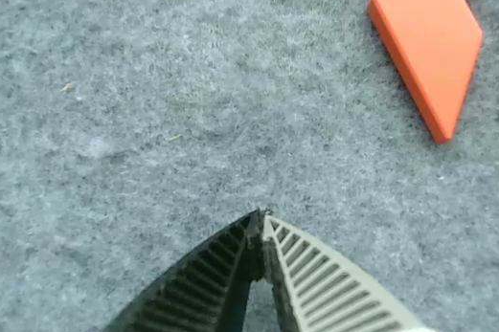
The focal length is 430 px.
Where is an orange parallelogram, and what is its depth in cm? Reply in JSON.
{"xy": [430, 31], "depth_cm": 12.7}
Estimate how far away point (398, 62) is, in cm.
12.9
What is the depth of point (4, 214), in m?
0.142
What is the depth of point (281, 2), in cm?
14.0
